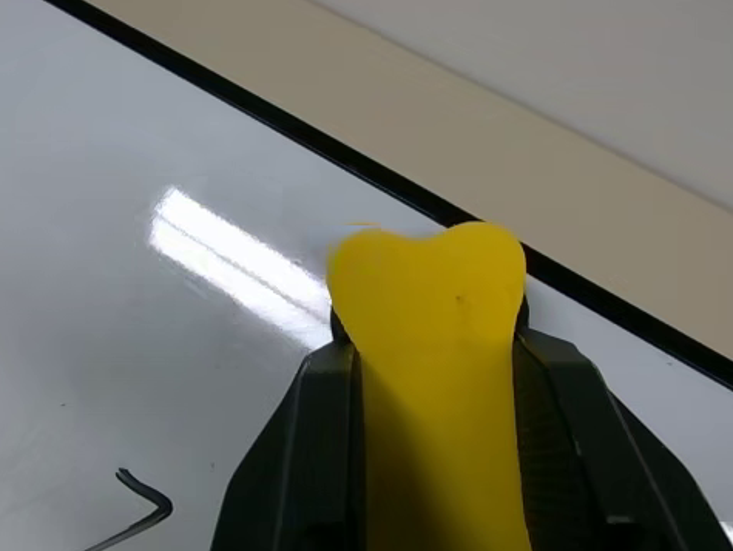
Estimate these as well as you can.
> Determine whether point 412,64 is positioned farther from the camera than point 460,397.
yes
> Determine whether point 329,84 is positioned farther from the camera than point 715,426.
yes
> Determine whether point 442,519 is positioned farther from the camera than point 420,93.
no
